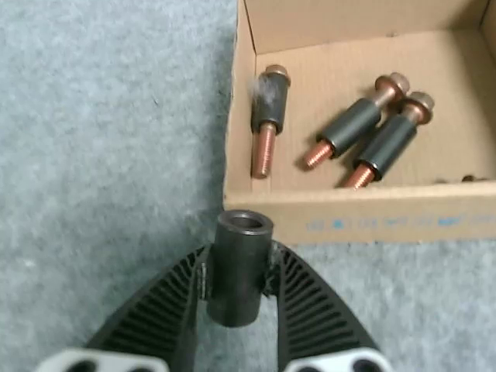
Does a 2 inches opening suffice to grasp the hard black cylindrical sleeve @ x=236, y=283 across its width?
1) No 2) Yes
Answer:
2
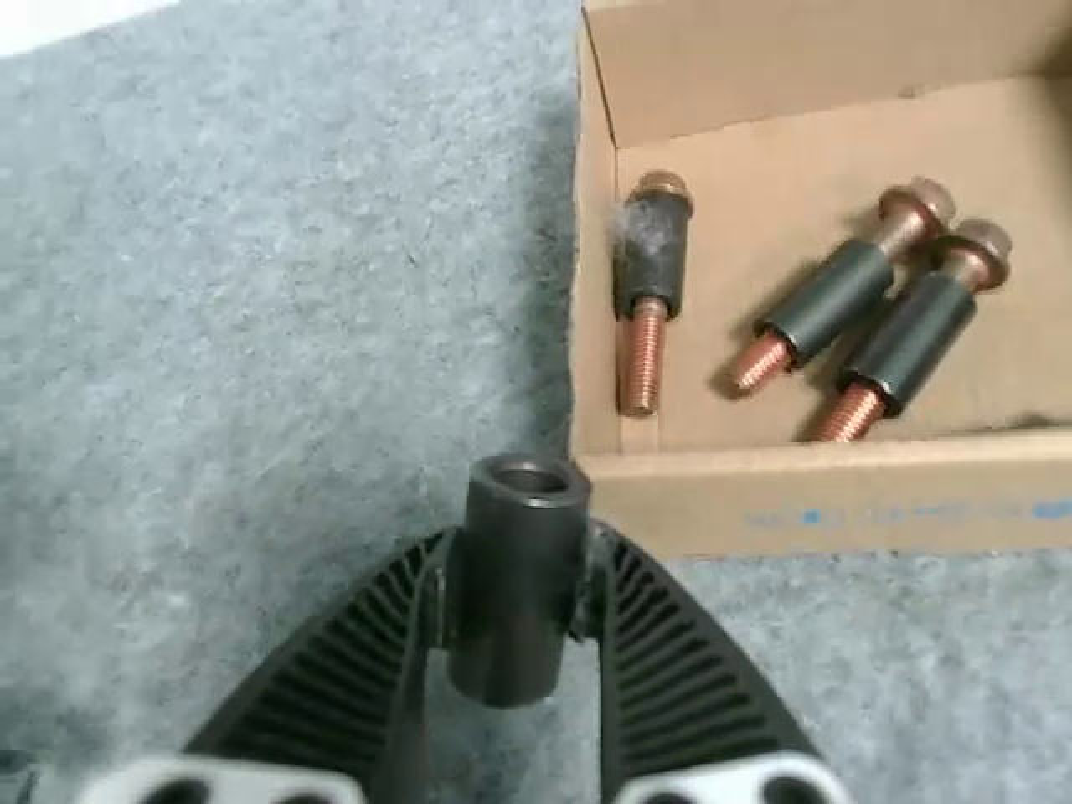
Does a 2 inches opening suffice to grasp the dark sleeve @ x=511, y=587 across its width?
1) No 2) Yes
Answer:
2
